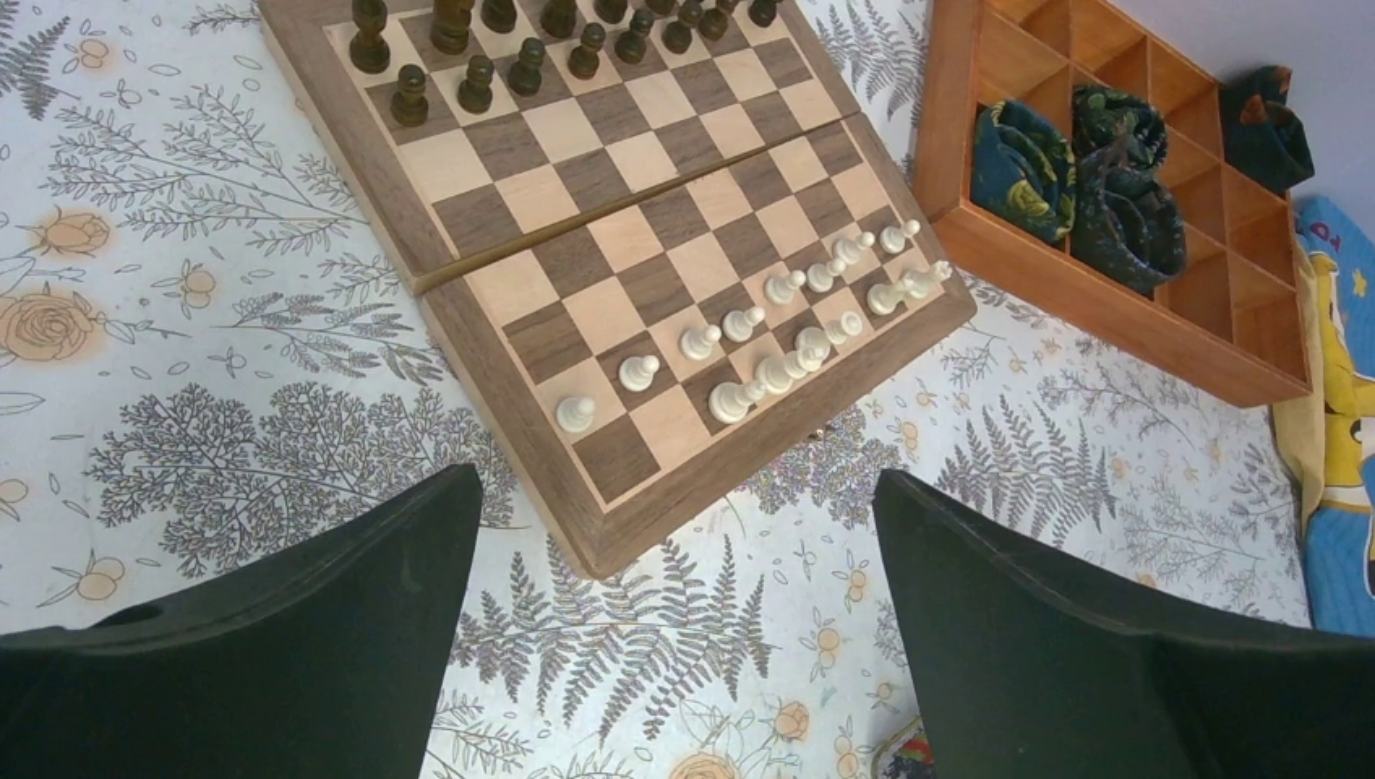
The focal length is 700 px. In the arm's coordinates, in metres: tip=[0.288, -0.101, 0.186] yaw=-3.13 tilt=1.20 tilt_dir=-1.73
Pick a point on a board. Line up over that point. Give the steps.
Board: pixel (589, 301)
Spot straight below the gripper: (522, 548)
Gap right in the picture ~ 0.018 m
Gap up in the picture ~ 0.111 m
Picture right, in the arm's axes = (cos(yaw), sin(yaw)) = (cos(-3.13), sin(-3.13)) = (-1.000, -0.012)
Picture up, in the arm's axes = (-sin(yaw), cos(yaw)) = (0.012, -1.000)
Move = gap right * picture right + gap up * picture up = 0.018 * (-1.000, -0.012) + 0.111 * (0.012, -1.000) = (-0.017, -0.111) m
Target = tip + move = (0.288, -0.101) + (-0.017, -0.111) = (0.271, -0.212) m
Length of the move = sqrt((-0.017)**2 + (-0.111)**2) = 0.112 m
Already lined up (within 0.02 m)? 0.112 >= 0.02, so no
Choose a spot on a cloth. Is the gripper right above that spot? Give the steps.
Cloth: pixel (1023, 158)
Spot straight below the gripper: (522, 548)
Gap right in the picture ~ 0.281 m
Gap up in the picture ~ 0.242 m
Picture right, in the arm's axes = (cos(yaw), sin(yaw)) = (cos(-3.13), sin(-3.13)) = (-1.000, -0.012)
Picture up, in the arm's axes = (-sin(yaw), cos(yaw)) = (0.012, -1.000)
Move = gap right * picture right + gap up * picture up = 0.281 * (-1.000, -0.012) + 0.242 * (0.012, -1.000) = (-0.278, -0.245) m
Target = tip + move = (0.288, -0.101) + (-0.278, -0.245) = (0.010, -0.346) m
Length of the move = sqrt((-0.278)**2 + (-0.245)**2) = 0.371 m
Lined up (within 0.02 m)? 0.371 >= 0.02, so no
